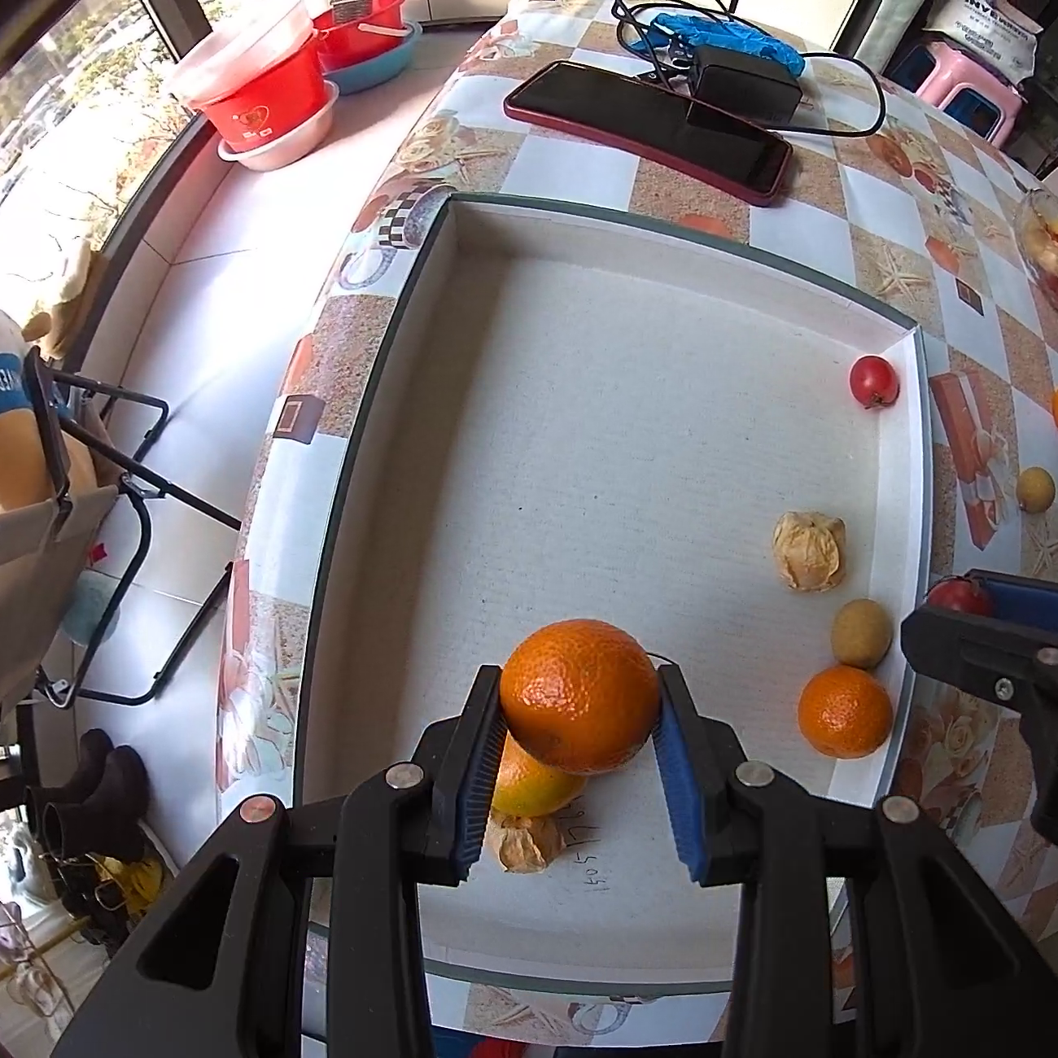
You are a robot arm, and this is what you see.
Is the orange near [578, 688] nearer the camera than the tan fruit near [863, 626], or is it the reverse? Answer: The orange
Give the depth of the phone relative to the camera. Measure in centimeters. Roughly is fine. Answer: 20 cm
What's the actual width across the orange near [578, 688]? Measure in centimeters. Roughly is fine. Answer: 3 cm
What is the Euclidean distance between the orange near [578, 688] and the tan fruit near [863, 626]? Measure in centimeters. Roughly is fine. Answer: 13 cm
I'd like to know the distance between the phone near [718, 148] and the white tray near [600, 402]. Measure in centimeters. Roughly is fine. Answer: 18 cm
